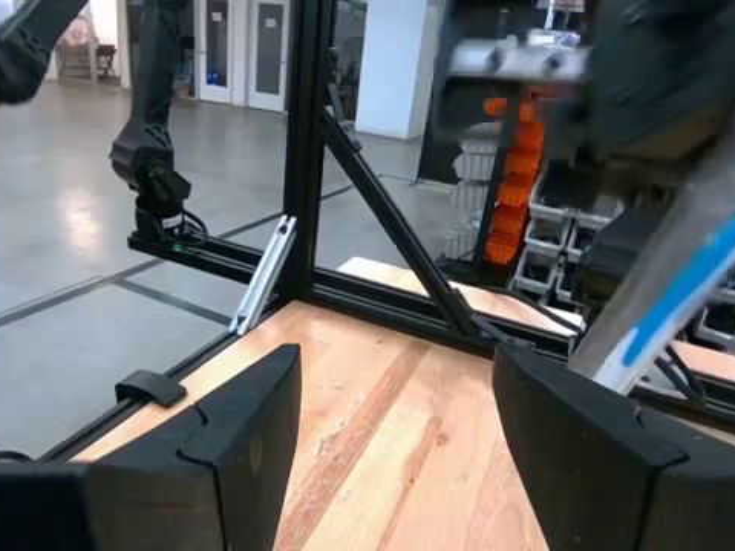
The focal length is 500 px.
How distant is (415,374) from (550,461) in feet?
1.508

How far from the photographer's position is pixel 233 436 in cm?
6.4

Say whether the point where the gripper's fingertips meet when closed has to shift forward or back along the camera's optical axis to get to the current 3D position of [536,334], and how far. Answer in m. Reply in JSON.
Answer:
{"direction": "forward", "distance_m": 0.481}

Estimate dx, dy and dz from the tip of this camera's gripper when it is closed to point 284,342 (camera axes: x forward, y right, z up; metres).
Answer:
(0.442, -0.100, -0.055)

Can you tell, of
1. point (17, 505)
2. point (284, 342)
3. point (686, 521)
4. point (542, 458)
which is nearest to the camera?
point (17, 505)

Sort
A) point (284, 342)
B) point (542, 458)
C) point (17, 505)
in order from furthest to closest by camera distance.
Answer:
point (284, 342) > point (542, 458) > point (17, 505)

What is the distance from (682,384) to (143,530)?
1.993 ft

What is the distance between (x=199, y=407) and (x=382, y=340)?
517mm

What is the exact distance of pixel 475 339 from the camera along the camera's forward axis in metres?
0.576

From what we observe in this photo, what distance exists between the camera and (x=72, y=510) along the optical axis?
35 millimetres

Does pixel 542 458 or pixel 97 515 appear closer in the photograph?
pixel 97 515

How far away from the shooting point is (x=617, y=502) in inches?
2.61

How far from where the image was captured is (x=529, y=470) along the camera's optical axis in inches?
3.57

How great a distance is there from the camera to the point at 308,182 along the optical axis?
56.2cm

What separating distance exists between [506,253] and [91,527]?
2.244 m

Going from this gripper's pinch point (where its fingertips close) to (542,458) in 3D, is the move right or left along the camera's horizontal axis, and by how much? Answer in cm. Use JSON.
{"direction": "right", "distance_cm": 2.3}

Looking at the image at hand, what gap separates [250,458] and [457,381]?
19.12 inches

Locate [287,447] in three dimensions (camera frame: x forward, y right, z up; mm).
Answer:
(89, -15, -31)

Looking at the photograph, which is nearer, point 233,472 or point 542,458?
point 233,472

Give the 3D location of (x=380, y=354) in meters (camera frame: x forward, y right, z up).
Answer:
(0.559, 0.014, -0.089)

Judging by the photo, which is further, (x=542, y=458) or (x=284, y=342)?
(x=284, y=342)

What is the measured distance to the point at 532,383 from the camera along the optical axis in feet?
0.292

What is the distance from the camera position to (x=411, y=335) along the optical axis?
60.0cm

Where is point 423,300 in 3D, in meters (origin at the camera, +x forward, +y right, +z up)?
(0.620, 0.069, -0.031)

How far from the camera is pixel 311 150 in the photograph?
1.805 ft

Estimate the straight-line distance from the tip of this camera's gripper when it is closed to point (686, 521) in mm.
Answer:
62
